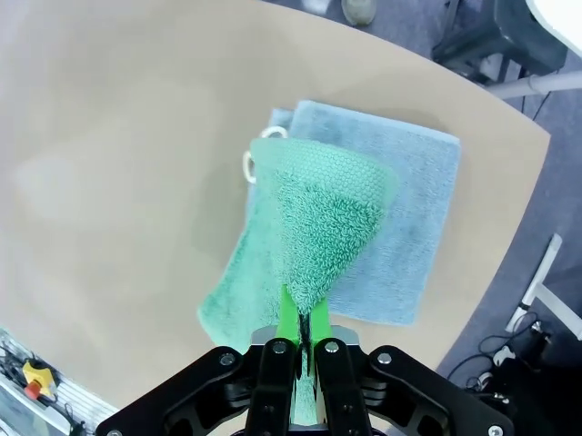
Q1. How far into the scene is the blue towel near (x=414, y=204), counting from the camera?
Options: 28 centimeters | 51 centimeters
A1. 28 centimeters

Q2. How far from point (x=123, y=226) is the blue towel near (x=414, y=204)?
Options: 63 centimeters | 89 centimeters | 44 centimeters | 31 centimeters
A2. 31 centimeters

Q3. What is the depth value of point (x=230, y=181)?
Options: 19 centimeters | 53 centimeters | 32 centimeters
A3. 32 centimeters

